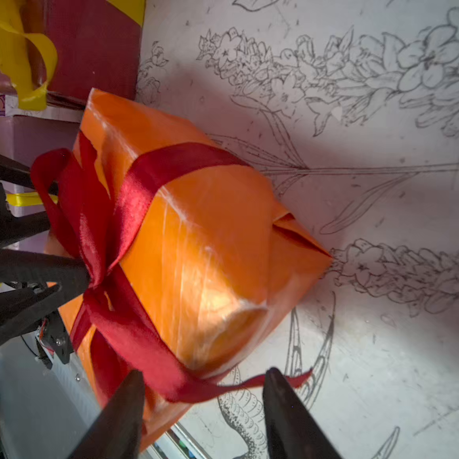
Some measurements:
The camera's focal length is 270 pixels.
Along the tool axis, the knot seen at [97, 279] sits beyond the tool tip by 42 mm.
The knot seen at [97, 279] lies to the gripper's left.
